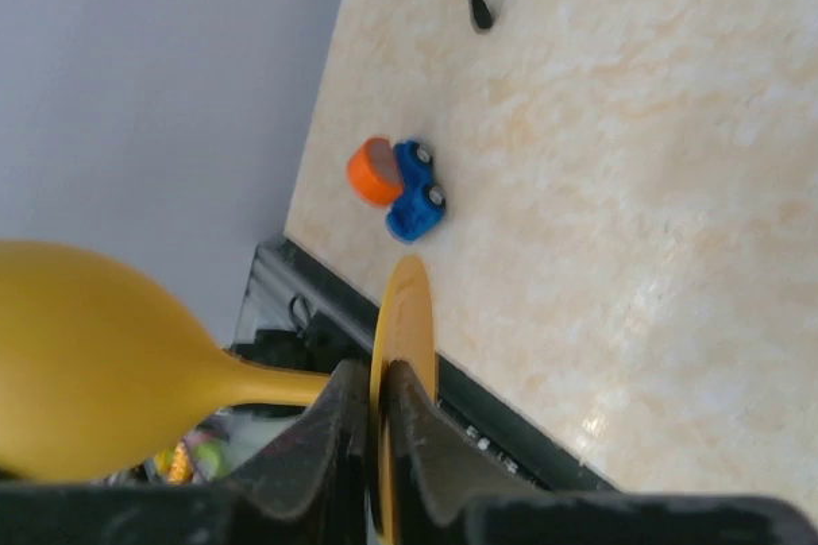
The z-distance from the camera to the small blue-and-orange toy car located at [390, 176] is 54.7 centimetres.
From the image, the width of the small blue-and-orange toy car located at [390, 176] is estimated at 9.9 centimetres.
